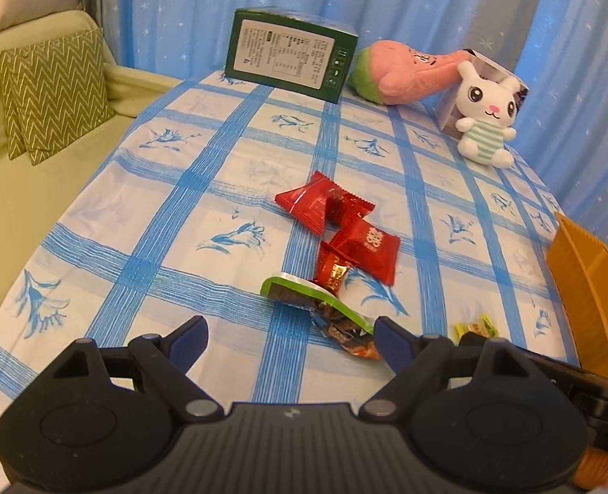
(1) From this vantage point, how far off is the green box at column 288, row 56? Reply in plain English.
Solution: In this image, the depth of the green box at column 288, row 56 is roughly 41.8 cm.
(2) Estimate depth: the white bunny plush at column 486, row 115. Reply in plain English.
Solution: Looking through the camera, the white bunny plush at column 486, row 115 is about 42.0 cm away.
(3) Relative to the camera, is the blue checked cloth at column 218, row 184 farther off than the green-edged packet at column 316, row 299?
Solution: Yes
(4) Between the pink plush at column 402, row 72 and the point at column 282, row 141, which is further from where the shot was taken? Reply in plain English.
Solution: Of the point at column 282, row 141 and the pink plush at column 402, row 72, the one farther from the camera is the pink plush at column 402, row 72.
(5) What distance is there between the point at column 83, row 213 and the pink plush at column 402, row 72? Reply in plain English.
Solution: The distance separating the point at column 83, row 213 and the pink plush at column 402, row 72 is roughly 51.6 cm.
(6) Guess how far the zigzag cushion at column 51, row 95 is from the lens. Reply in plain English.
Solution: The zigzag cushion at column 51, row 95 appears at a camera distance of 59.2 cm.
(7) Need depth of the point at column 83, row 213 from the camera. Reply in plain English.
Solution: In camera coordinates, the point at column 83, row 213 has a depth of 20.8 cm.
